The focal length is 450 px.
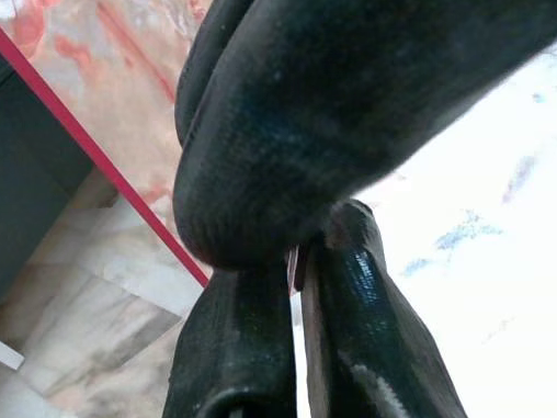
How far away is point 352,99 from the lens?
0.08 m

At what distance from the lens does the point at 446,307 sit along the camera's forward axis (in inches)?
35.77

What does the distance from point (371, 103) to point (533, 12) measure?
0.090 ft

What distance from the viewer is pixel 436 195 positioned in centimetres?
110.3

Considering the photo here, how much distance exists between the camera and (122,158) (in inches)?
16.95

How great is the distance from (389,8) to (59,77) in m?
0.37

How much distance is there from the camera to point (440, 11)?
6.8 centimetres

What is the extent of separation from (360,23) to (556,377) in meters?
0.90

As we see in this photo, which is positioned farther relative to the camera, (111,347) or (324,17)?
(111,347)

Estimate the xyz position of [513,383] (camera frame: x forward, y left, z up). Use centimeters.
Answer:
(79.0, -40.6, -30.2)

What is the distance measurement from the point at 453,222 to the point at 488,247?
98mm

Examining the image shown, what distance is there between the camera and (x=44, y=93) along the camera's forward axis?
0.36m

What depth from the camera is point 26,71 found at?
1.123 feet

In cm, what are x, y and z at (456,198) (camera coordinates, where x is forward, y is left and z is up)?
(108.2, -42.4, 2.7)

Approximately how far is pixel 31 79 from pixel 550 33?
0.37 metres

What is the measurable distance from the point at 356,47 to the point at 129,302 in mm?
1173

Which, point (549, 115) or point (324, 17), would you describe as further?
point (549, 115)

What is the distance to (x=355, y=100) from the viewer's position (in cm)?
7.9

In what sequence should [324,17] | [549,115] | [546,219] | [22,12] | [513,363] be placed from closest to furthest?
[324,17]
[22,12]
[513,363]
[546,219]
[549,115]

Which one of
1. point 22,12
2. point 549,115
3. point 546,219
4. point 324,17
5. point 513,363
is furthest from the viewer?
point 549,115

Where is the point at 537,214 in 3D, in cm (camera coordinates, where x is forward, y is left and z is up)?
(99.3, -56.3, -1.1)

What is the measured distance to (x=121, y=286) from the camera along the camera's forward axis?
1186 mm
